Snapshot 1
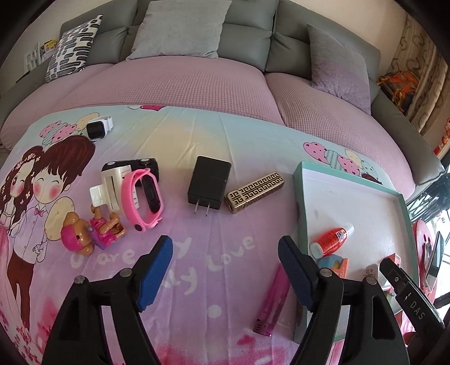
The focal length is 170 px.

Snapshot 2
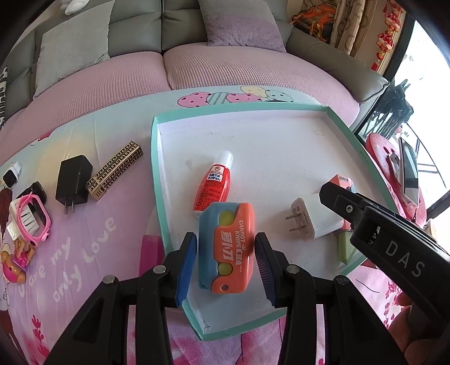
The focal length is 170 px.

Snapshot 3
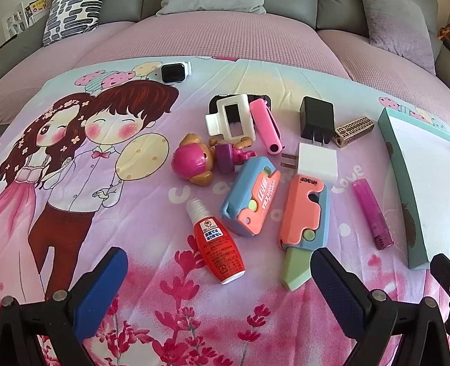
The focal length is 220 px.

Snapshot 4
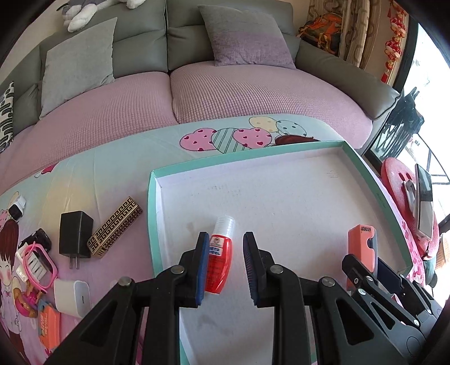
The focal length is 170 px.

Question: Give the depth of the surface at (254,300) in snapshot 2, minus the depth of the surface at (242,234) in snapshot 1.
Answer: -5.7 centimetres

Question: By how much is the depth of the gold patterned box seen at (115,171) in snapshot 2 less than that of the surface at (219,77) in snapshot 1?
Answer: 26.6 centimetres

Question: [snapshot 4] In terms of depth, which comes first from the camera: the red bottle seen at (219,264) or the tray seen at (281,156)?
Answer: the red bottle

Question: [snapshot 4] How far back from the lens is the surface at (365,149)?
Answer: 70.3 centimetres

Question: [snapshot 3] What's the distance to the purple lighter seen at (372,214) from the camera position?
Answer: 18.2 centimetres

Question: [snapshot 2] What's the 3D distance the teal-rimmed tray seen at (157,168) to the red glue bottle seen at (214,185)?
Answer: 5.5 centimetres

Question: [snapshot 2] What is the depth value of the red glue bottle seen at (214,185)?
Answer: 15.3 centimetres

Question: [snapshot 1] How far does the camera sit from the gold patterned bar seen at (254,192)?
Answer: 20.0 centimetres

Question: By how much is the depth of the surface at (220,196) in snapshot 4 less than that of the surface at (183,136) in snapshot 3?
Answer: 4.8 centimetres

